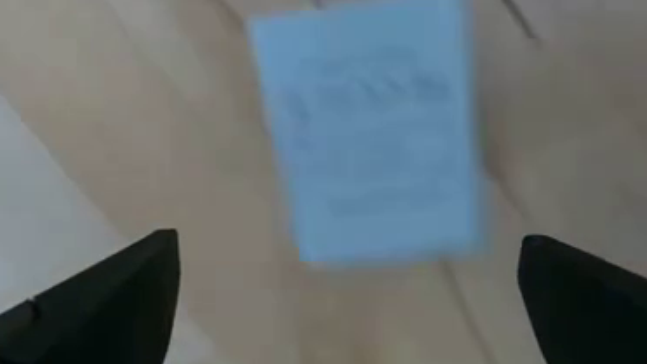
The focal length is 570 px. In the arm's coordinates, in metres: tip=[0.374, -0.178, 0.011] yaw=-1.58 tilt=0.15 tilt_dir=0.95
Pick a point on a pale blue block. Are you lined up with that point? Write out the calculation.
Pale blue block: pixel (378, 121)
Where the gripper would land: (354, 256)
Gap right in the image ≈ 0.004 m
Gap up in the image ≈ 0.027 m
Image right, in the arm's axes = (cos(yaw), sin(yaw)) = (cos(-1.58), sin(-1.58)) = (-0.009, -1.000)
Image up, in the arm's axes = (-sin(yaw), cos(yaw)) = (1.000, -0.009)
Move = gap right * image right + gap up * image up = 0.004 * (-0.009, -1.000) + 0.027 * (1.000, -0.009) = (0.027, -0.004) m
Target = tip + move = (0.374, -0.178) + (0.027, -0.004) = (0.401, -0.182) m
Distance to move = sqrt(0.027^2 + (-0.004)^2) = 0.027 m
Lined up (within 0.02 m)? 0.027 >= 0.02, so no
